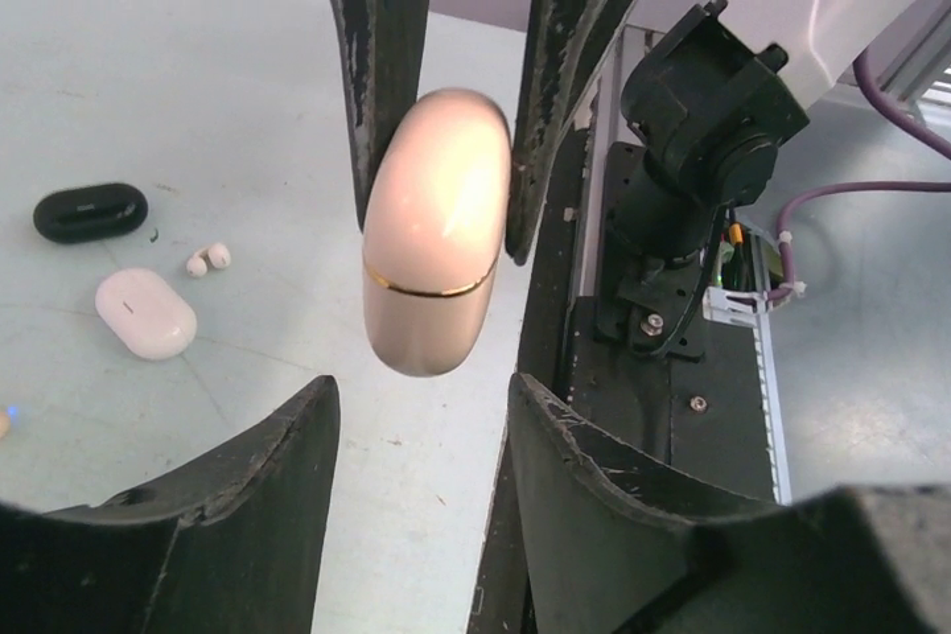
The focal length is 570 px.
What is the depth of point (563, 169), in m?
0.469
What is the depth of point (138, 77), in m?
0.474
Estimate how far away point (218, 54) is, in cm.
50.3
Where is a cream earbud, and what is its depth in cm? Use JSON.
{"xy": [214, 254], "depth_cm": 36.1}
